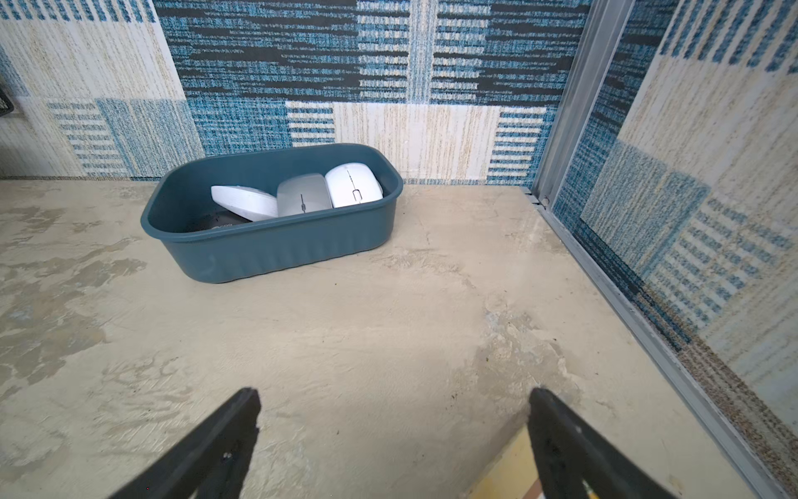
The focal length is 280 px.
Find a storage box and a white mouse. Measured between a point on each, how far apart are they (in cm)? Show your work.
Storage box: pixel (222, 253), depth ≈ 25.7 cm
White mouse: pixel (353, 186), depth ≈ 32.8 cm
Offset in the image plane ≈ 13.1 cm
Depth offset = 32.8 − 25.7 = 7.1 cm
Straight-line distance = √(offset in the image plane² + depth offset²) = √(13.1² + 7.1²) = 14.9 cm
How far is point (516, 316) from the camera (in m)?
0.261
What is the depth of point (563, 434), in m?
0.077
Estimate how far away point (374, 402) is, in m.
0.199
